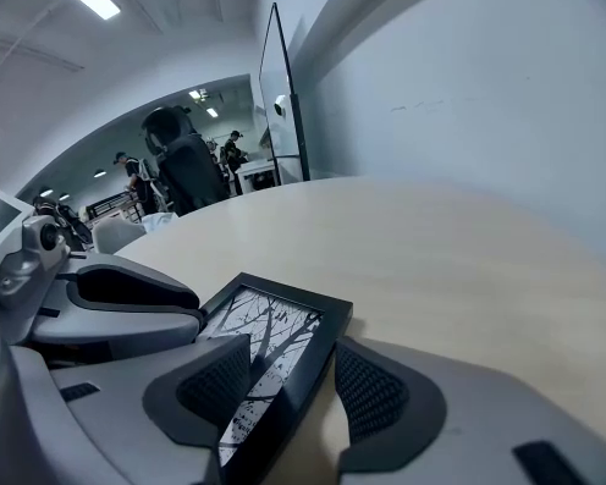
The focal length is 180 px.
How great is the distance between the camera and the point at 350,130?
907 mm

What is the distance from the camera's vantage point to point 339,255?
0.757 ft

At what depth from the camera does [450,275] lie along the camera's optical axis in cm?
16.0

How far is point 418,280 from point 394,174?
68.8 centimetres

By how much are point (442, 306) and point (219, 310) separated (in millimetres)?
183

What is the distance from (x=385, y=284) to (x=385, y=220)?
15.7 centimetres

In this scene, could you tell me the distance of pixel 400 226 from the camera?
26.9cm

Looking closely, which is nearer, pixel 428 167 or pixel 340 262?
pixel 340 262

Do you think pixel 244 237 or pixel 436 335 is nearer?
pixel 436 335

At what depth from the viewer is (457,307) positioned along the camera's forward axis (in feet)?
0.41

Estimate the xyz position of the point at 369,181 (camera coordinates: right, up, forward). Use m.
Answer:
(0.212, 0.193, 0.551)

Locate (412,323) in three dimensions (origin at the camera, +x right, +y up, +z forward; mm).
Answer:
(88, -64, 128)

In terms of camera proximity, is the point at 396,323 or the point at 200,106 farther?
the point at 200,106

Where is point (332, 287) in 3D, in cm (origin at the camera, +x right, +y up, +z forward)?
(3.1, -4.6, 18.3)

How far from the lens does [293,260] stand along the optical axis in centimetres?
23.9

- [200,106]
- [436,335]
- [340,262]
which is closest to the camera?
[436,335]

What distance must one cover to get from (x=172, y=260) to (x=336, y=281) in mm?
290

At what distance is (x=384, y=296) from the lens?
16.0 centimetres

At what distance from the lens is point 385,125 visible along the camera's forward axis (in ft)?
2.12

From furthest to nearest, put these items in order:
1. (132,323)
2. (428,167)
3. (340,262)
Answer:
1. (428,167)
2. (340,262)
3. (132,323)

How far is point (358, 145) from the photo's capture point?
34.85 inches

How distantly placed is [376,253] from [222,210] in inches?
18.54

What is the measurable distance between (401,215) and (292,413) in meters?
0.32
